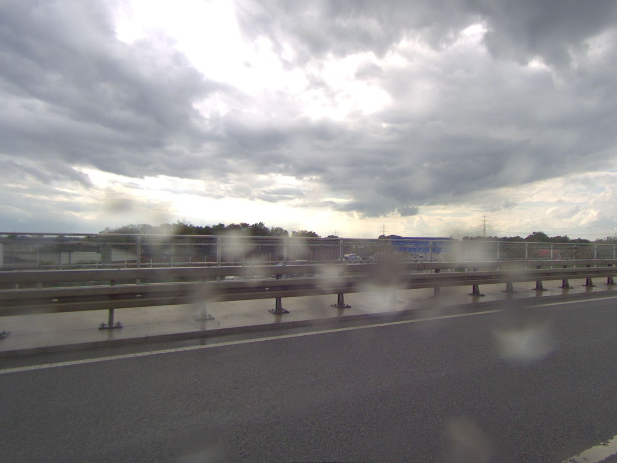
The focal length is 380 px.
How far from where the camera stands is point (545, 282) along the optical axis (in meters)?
11.2

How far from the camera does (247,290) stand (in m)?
6.39

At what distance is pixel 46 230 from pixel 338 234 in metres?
7.02

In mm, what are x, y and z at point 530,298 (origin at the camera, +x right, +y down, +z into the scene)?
(5357, 1541, 8812)

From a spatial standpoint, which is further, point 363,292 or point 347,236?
point 347,236

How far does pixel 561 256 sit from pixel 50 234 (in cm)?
1329

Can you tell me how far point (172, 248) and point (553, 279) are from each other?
11939 millimetres

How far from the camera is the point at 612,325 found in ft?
20.9

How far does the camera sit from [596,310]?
747 centimetres

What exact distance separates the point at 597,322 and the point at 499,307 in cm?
173

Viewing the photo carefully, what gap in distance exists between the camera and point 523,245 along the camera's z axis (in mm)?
15290

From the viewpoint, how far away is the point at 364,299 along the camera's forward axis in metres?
7.86

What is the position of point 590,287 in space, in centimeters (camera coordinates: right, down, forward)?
(811, 155, 1042)

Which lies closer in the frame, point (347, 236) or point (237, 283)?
point (237, 283)

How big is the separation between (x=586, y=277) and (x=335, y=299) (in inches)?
366

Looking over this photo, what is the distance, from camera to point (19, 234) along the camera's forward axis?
7895mm

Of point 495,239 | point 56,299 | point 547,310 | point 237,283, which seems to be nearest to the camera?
point 56,299

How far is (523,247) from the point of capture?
15289 millimetres

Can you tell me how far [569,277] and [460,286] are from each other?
580 centimetres

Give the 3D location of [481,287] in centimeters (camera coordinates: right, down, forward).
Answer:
(470, 146, 999)

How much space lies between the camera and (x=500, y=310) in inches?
289

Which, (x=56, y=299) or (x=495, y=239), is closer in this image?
(x=56, y=299)

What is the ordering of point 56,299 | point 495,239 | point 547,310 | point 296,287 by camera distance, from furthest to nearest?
point 495,239, point 547,310, point 296,287, point 56,299
